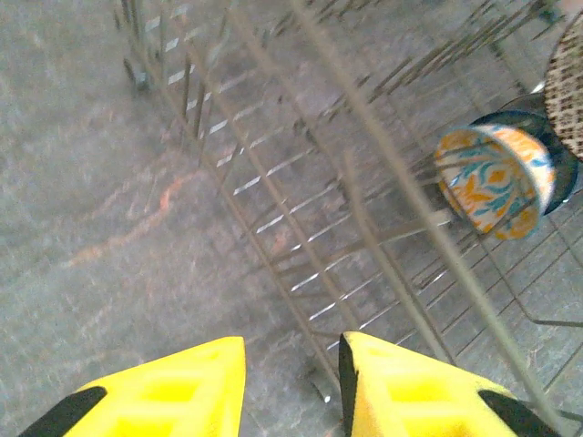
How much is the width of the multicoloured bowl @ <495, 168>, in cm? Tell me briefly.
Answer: A grasp on the multicoloured bowl @ <495, 168> requires a jaw opening of about 11.6 cm.
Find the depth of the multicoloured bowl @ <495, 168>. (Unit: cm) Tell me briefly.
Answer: From the viewpoint of this photo, the multicoloured bowl @ <495, 168> is 35.4 cm away.
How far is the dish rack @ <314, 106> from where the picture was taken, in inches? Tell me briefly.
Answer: From the lens, the dish rack @ <314, 106> is about 15.7 in away.
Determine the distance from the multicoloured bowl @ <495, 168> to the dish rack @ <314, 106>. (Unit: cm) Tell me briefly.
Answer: Measured in 3D, the distance from the multicoloured bowl @ <495, 168> to the dish rack @ <314, 106> is 19.7 cm.
